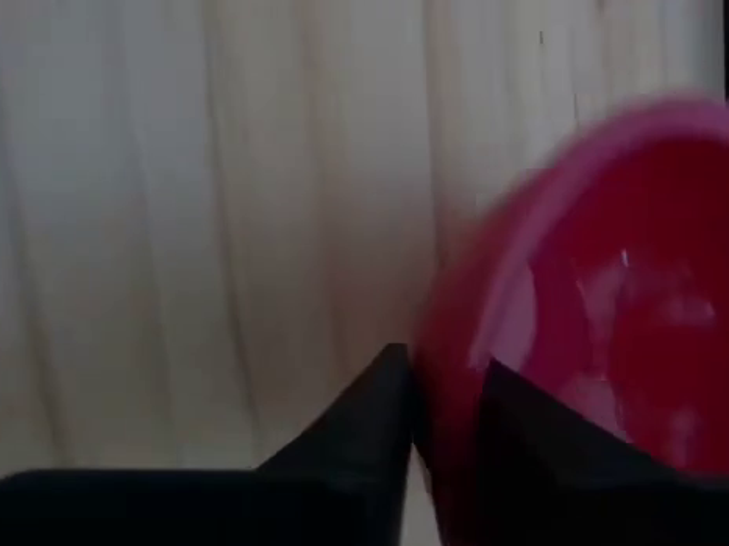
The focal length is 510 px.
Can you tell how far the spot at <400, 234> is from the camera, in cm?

Approx. 13.0 centimetres.

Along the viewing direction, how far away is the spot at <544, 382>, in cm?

Approx. 12.7 centimetres.

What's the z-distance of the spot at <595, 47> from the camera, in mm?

Approx. 154 millimetres.

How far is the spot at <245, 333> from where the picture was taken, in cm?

Approx. 11.5 centimetres.

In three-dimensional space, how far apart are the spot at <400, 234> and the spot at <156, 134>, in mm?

Approx. 60 millimetres.

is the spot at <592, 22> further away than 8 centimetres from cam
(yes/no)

Yes.

